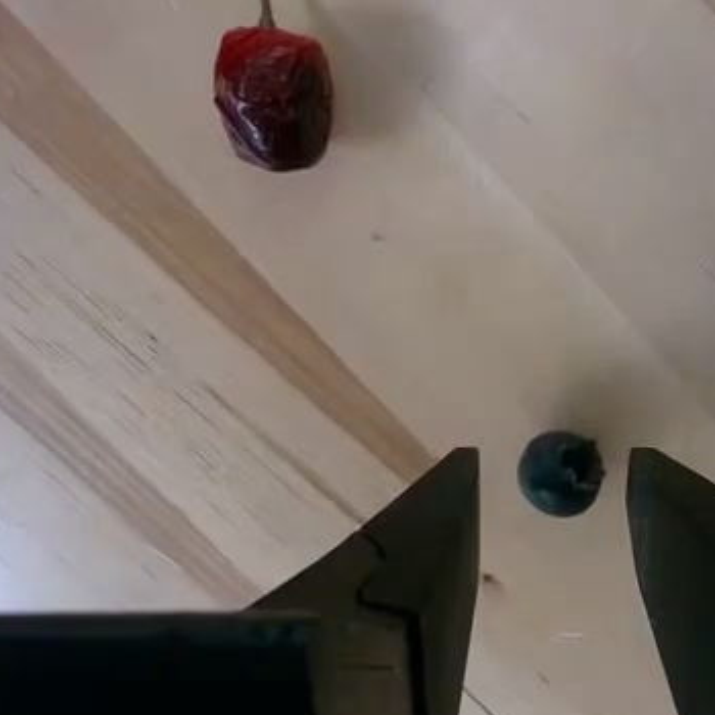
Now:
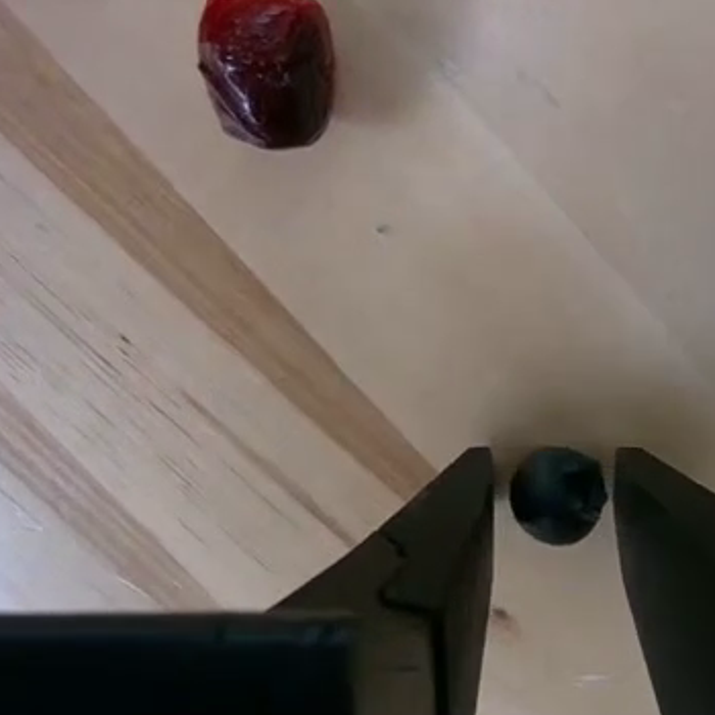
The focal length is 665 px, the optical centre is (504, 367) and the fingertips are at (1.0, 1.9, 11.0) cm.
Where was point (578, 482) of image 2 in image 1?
[575, 459]
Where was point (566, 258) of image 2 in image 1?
[544, 262]
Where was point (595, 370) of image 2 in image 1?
[574, 362]
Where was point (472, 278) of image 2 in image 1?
[459, 281]
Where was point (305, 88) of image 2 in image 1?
[307, 120]
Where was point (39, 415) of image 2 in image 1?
[80, 406]
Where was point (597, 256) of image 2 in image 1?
[572, 260]
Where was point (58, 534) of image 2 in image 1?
[101, 513]
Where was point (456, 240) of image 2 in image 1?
[443, 246]
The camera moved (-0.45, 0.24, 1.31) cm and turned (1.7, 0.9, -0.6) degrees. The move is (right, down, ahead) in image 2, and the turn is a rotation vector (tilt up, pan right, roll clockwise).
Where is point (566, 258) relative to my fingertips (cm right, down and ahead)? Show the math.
In image 1: (544, 262)
Lens distortion: small
Corrected for the turn = (544, 262) rotated by (-1.7, -0.9, 0.6) degrees = (534, 283)
Shift in x = 534 − 566 = -32 px
Pixels from centre = 534 − 504 = 30 px
Depth = (focal length × move right − pixels from centre × move ahead) / shift = (665 × (-0.45) − 30 × 1.31) / (-32) = (-299.25 − 39.3) / (-32) = -338.55 / (-32) = 10.6 cm
Right of the camera = (x − centre x) × depth / focal length = (566 − 504) × 10.6 / 665 = 1.0 cm
Down from the camera = (y − centre y) × depth / focal length = (258 − 367) × 10.6 / 665 = -1.7 cm
Offset = (right, down, depth) − fingertips = (1.0, -1.7, 10.6) − (1.0, 1.9, 11.0) = (0.0, -3.6, -0.4) cm
Between the fingers? no
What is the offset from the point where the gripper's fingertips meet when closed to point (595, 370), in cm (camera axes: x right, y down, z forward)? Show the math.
In image 1: (574, 362)
Lens distortion: small
Corrected for the turn = (574, 362) rotated by (-1.7, -0.9, 0.6) degrees = (563, 382)
Shift in x = 563 − 595 = -32 px
Pixels from centre = 563 − 504 = 59 px
Depth = (focal length × move right − pixels from centre × move ahead) / shift = (665 × (-0.45) − 59 × 1.31) / (-32) = (-299.25 − 77.29) / (-32) = -376.54 / (-32) = 11.8 cm
Right of the camera = (x − centre x) × depth / focal length = (595 − 504) × 11.8 / 665 = 1.6 cm
Down from the camera = (y − centre y) × depth / focal length = (370 − 367) × 11.8 / 665 = 0.1 cm
Offset = (right, down, depth) − fingertips = (1.6, 0.1, 11.8) − (1.0, 1.9, 11.0) = (0.6, -1.8, 0.8) cm
Between the fingers? maybe
